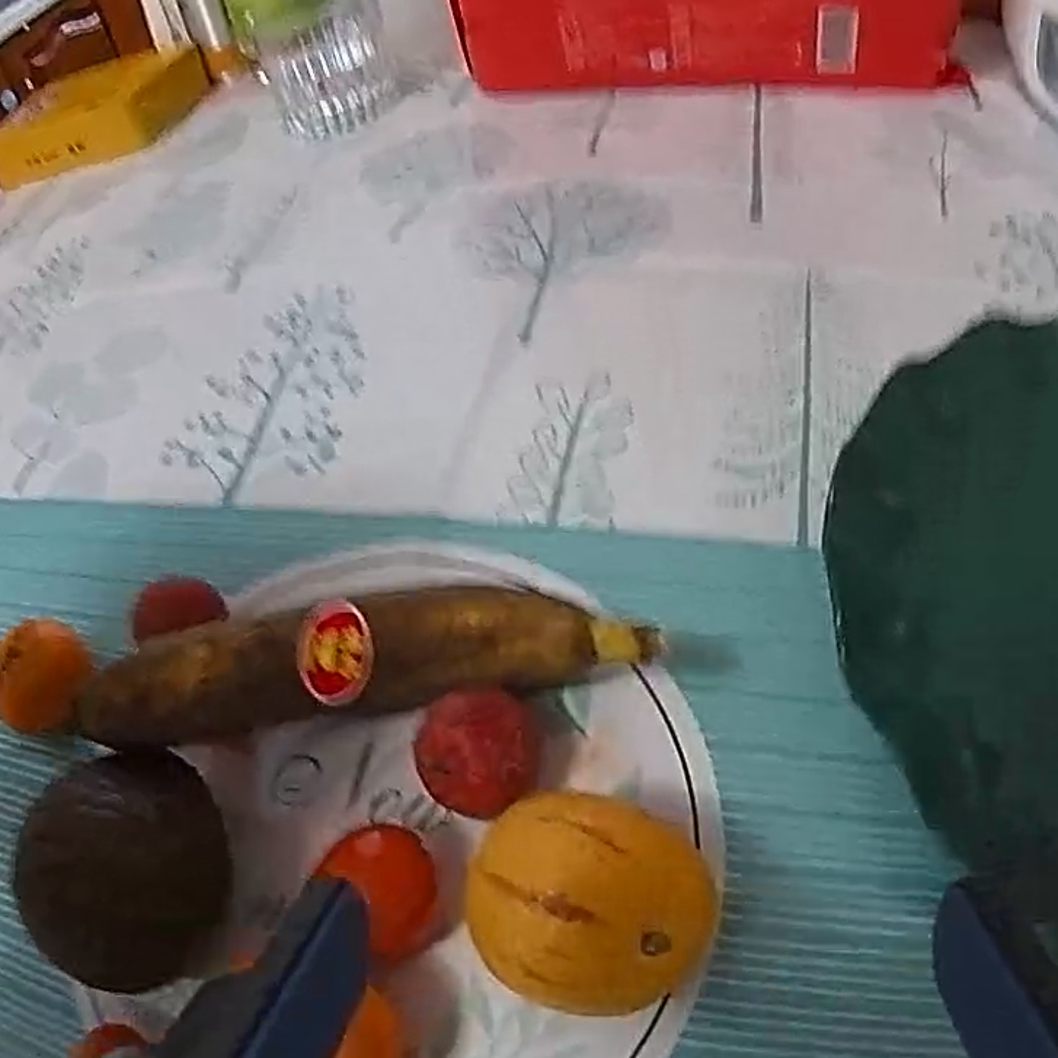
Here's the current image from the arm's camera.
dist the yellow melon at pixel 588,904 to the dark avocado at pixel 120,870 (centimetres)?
11.5
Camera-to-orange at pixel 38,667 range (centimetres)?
23.5
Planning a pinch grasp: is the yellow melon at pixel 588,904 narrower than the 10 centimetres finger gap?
Yes.
